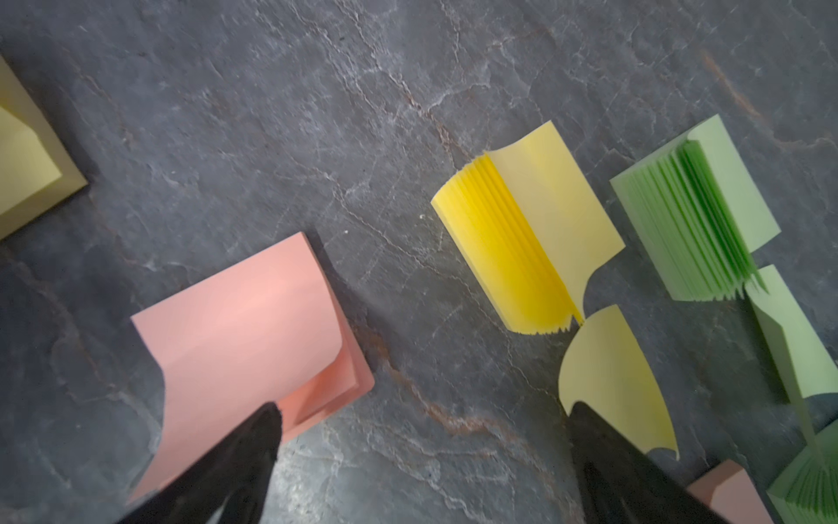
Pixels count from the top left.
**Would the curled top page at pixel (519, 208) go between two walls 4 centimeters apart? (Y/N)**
N

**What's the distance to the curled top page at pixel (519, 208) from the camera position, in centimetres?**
12.4

